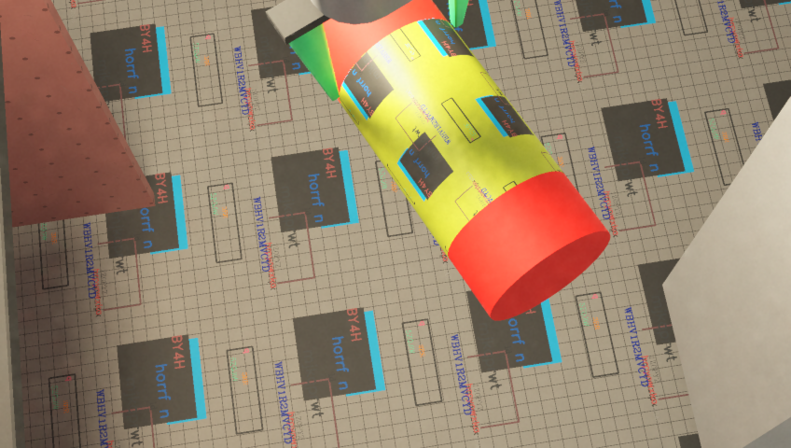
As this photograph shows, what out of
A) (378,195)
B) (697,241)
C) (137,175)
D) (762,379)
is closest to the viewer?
(762,379)

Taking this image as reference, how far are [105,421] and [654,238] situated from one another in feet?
2.676

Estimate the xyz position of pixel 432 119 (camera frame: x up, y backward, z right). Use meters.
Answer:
(0.055, -0.646, 0.019)

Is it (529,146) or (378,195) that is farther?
(378,195)

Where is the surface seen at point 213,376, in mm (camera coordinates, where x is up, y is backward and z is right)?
(-212, -1730, -254)

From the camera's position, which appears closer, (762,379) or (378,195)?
(762,379)

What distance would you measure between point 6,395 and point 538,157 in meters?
0.521

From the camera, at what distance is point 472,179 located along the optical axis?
24.91 inches

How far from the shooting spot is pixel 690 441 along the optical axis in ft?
5.562

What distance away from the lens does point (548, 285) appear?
66.0cm

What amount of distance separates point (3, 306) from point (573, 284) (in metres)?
0.966

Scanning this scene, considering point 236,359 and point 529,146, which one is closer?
point 529,146

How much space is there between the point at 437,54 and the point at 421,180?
0.226 ft

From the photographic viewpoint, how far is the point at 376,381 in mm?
1726

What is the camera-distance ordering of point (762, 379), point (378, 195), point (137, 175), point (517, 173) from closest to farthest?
point (517, 173), point (762, 379), point (137, 175), point (378, 195)

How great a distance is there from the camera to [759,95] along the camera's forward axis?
186.7cm

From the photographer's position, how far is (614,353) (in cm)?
173.7

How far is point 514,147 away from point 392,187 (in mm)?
1184

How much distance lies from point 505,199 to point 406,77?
0.087 metres

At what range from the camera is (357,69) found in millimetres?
669

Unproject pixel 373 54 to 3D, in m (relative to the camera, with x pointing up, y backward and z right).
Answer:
(0.090, -0.664, -0.012)

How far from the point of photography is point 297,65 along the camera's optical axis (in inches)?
74.38

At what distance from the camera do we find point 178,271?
1782 mm
